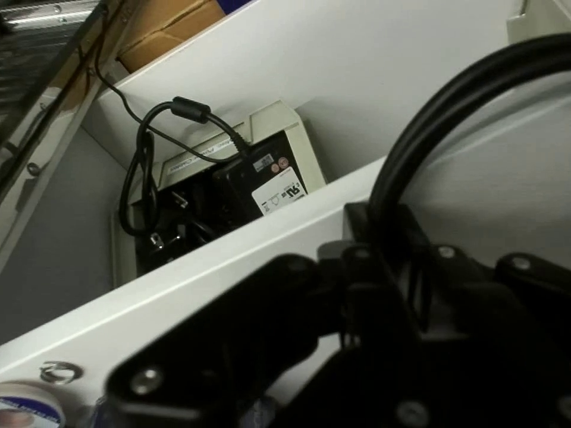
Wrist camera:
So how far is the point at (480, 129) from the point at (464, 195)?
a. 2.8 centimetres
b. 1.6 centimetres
a
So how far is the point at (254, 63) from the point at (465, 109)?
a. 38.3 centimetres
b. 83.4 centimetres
a
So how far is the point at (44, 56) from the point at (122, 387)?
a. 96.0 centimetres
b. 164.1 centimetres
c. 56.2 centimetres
c
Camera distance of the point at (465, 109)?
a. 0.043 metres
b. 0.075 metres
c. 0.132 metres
c
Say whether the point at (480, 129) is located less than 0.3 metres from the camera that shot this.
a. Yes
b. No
a
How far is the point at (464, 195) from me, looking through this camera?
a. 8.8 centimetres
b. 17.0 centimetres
b
